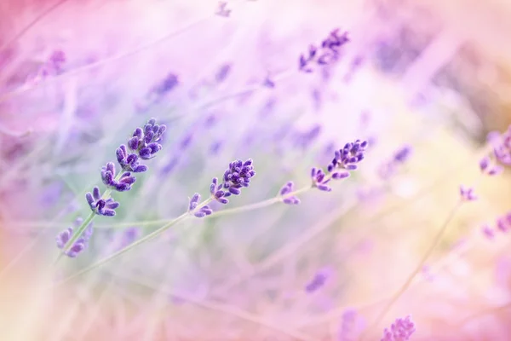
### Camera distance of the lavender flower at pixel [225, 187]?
Roughly 308 millimeters

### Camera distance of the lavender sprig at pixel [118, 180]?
Roughly 291 millimeters

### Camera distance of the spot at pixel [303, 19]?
Roughly 476 millimeters

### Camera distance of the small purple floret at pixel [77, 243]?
Roughly 334 millimeters

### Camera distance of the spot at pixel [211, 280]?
Roughly 449 millimeters

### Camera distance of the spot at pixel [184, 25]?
Roughly 449 millimeters

